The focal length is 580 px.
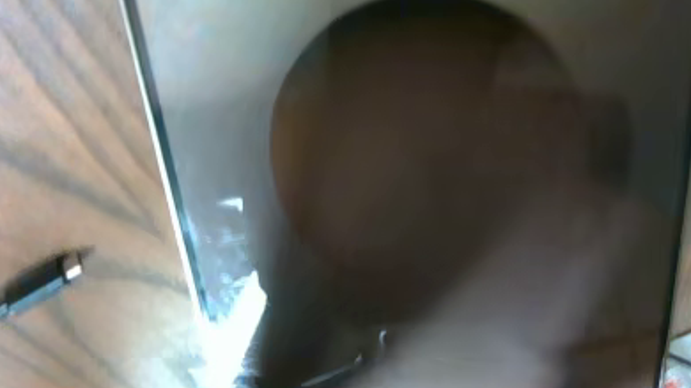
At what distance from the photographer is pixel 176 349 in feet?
0.991

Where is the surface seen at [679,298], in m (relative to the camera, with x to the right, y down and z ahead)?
(0.260, 0.081, 0.416)

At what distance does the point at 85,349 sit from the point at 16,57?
16.1cm

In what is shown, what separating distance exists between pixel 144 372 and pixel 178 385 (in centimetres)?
2.5

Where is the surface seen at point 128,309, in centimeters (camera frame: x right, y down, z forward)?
(-9.6, 5.2, 26.9)

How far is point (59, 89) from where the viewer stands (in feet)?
0.599

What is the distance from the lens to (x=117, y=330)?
280mm

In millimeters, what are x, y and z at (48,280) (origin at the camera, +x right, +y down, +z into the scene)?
(-112, 34, 233)

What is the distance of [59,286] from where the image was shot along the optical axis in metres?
0.235

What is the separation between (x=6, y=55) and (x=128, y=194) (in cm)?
6.1

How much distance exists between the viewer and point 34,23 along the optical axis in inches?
6.57

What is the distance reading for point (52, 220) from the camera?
0.221m

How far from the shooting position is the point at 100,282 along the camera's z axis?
0.823ft

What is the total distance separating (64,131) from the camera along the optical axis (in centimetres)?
19.4

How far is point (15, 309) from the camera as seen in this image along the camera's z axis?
235 mm
